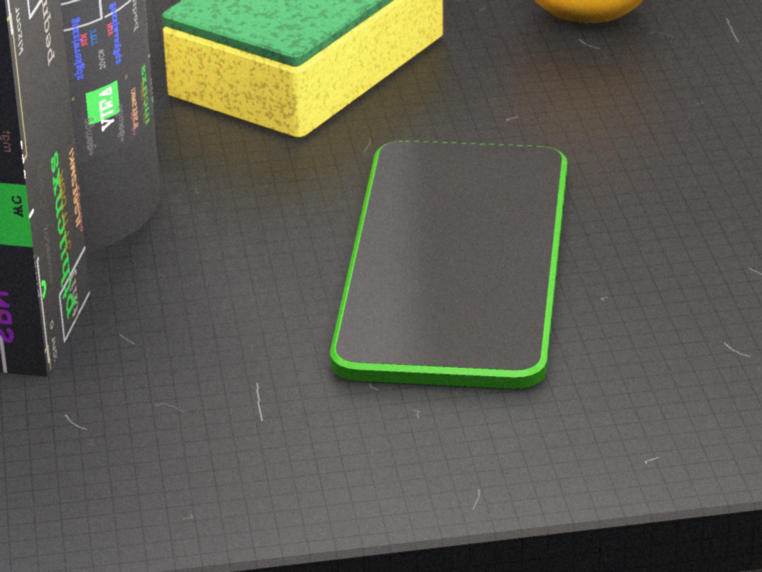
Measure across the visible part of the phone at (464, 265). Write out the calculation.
Actual span ~ 7.8 cm
Endpoints: (352, 254), (556, 275)
Span in the image = sqrt((556 - 352)**2 + (275 - 254)**2) = 205 px
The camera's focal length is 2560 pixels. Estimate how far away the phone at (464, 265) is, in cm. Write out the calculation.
Depth = focal length * actual span / span in the image = 2560 * 7.8 / 205 = 97.4 cm
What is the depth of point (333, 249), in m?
0.993
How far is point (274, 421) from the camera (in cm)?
90.0
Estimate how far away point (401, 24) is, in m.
1.102
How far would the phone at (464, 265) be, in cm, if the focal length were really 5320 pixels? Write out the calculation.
Depth = focal length * actual span / span in the image = 5320 * 7.8 / 205 = 202.4 cm
